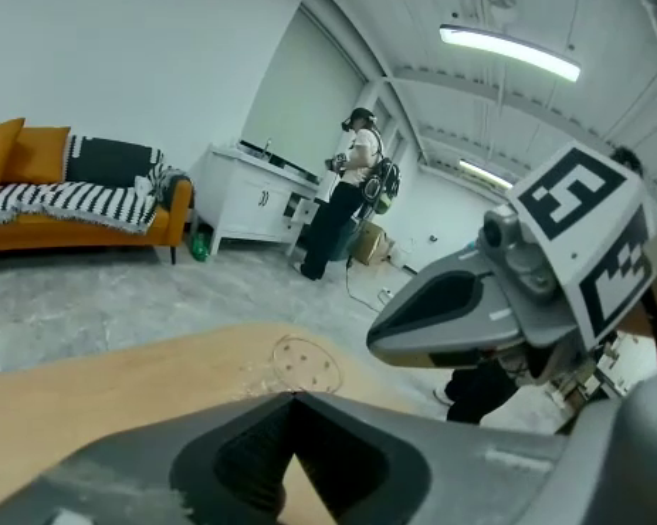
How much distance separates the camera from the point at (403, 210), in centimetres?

Depth: 516.9 centimetres.

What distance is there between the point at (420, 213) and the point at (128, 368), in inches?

Estimated: 217.0 inches.

